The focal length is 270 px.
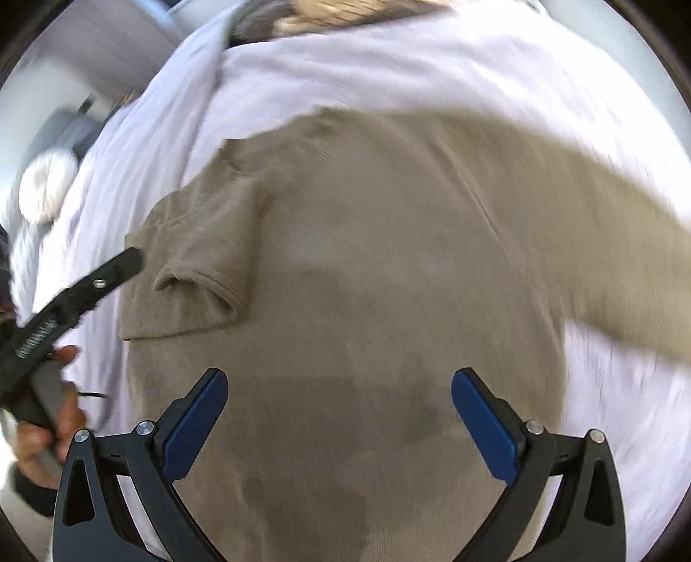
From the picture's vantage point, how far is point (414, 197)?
0.666 ft

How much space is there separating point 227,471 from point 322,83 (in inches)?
17.89

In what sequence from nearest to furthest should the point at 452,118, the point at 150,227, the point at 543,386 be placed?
the point at 543,386, the point at 452,118, the point at 150,227

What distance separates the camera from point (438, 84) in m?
0.220

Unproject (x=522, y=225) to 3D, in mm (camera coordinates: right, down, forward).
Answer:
(148, -57, 175)

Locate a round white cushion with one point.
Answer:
(45,185)

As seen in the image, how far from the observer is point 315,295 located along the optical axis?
20.6 cm

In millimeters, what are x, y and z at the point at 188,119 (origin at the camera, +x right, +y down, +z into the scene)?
(-270, -313, 341)

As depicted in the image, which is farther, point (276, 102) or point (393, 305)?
point (276, 102)

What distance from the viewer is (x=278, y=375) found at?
0.200 metres

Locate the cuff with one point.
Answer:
(199, 285)

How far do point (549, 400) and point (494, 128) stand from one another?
0.250m

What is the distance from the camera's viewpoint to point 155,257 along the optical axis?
273mm

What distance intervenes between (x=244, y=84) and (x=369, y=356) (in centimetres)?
45.8

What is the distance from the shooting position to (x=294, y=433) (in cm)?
18.6

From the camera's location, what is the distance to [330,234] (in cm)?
21.4

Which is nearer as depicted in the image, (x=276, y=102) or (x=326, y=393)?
(x=326, y=393)

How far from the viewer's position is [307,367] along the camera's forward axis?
0.640 ft

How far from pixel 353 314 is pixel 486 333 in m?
0.098
